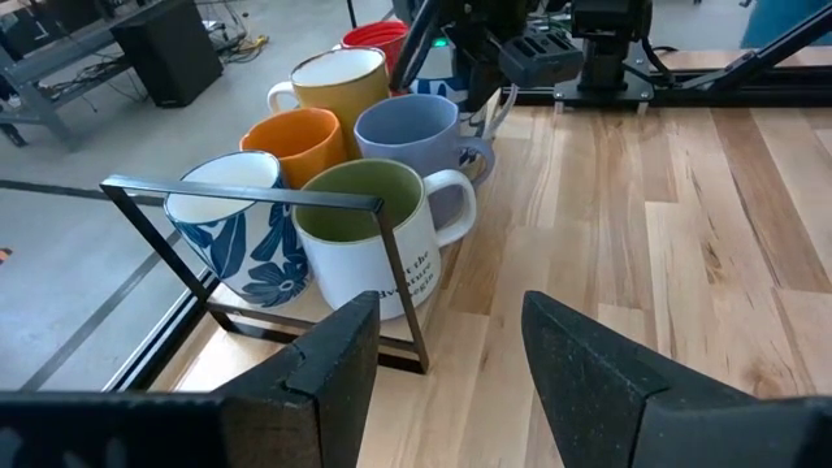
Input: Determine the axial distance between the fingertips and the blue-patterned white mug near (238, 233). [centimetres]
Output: That'd be 16.9 centimetres.
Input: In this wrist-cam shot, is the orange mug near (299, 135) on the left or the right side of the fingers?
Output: Left, as far as I can tell.
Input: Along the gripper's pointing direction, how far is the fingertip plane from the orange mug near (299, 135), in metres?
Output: Roughly 0.303 metres.
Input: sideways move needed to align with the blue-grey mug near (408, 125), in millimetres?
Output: Roughly 20 millimetres to the left for the blue-grey mug near (408, 125).
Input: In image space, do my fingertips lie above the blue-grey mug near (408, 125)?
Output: No.
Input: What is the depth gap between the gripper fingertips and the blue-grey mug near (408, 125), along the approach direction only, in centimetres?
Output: 29.7 centimetres along the approach axis.
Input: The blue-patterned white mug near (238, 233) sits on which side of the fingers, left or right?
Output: That's left.
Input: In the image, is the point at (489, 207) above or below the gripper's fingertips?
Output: The point at (489, 207) appears above the gripper's fingertips in the image.
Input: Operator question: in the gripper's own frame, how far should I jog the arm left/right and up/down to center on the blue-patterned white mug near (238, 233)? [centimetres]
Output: The in-plane displacement from the gripper axis to the blue-patterned white mug near (238, 233) amounts to 13.2 centimetres to the left and 3.8 centimetres down.
